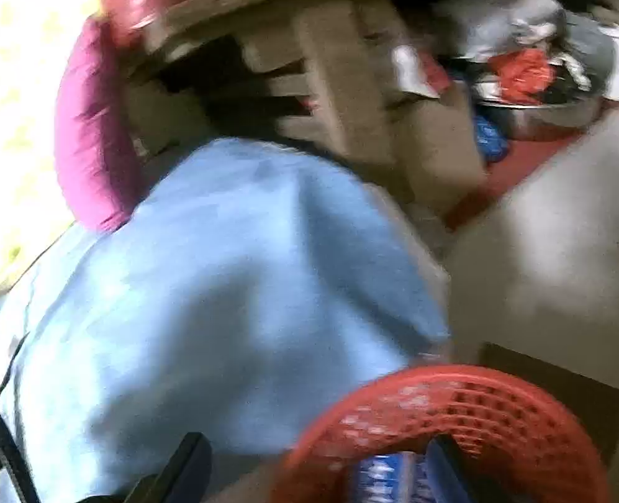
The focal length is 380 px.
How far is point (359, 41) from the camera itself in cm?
58.0

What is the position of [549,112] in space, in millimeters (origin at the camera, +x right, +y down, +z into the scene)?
(734, -484, 979)

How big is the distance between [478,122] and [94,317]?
40.35 inches

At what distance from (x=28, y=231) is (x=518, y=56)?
1.474 metres

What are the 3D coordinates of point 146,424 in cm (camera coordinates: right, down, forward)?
(-12.9, 12.9, 25.6)

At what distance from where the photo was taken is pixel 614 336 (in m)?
0.541

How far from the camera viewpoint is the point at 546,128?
1.034 metres

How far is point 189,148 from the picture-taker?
74.9cm

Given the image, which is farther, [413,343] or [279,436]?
[413,343]

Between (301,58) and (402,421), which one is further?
(301,58)

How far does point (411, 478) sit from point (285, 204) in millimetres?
269

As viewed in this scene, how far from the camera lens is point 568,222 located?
2.611 ft

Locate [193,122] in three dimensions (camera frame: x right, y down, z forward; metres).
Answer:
(-0.385, -0.454, 1.207)

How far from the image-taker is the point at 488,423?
0.865 feet

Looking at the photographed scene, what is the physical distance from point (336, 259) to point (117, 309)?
25.1cm

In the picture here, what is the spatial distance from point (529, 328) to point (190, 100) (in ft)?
3.859

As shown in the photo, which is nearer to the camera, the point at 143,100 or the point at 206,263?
the point at 206,263

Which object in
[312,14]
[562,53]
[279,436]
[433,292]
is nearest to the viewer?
[279,436]

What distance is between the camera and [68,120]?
0.508 m

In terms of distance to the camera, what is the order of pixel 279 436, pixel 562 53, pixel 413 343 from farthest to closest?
pixel 562 53
pixel 413 343
pixel 279 436

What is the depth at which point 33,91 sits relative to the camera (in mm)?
807

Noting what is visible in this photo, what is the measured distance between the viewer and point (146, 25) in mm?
443

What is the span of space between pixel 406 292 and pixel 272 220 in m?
0.142
